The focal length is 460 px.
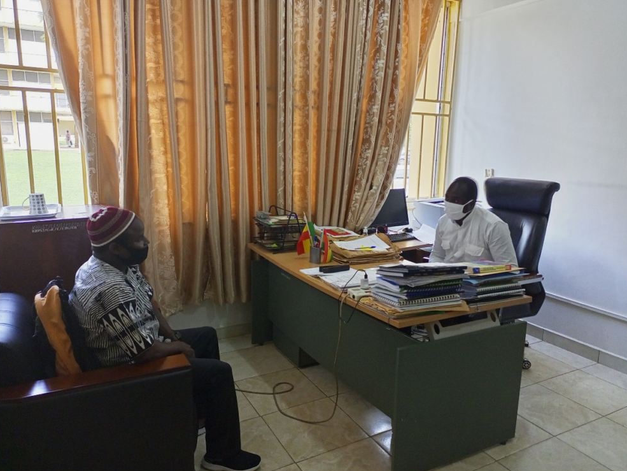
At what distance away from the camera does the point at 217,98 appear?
9.28 ft

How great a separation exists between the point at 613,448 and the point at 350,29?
282cm

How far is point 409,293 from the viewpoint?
67.9 inches

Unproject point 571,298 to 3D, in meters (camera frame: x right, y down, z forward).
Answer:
(1.74, 0.42, 3.09)

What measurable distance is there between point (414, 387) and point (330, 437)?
2.03 ft

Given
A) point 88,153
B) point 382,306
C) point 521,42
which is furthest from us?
point 521,42

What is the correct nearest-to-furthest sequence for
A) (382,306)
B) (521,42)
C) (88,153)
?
(382,306), (88,153), (521,42)

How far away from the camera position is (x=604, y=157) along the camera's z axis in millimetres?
2860

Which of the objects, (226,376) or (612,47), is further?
(612,47)

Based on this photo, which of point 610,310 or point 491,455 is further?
point 610,310

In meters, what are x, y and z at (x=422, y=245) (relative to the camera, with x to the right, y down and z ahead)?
(0.74, 0.07, 3.15)

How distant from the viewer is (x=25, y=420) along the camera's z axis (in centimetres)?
140

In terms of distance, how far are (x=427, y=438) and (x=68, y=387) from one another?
1346 mm

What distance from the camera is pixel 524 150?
11.1 ft

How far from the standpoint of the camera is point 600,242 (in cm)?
290

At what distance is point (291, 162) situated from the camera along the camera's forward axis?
3.12 m

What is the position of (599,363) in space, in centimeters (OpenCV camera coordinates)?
(183, 82, 295)

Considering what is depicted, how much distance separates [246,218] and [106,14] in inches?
54.3

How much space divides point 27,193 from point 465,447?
2638mm

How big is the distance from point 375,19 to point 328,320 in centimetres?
219

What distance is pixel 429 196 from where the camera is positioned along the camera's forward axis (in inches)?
164

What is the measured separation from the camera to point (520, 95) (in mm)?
3399

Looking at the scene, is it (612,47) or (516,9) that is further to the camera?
(516,9)
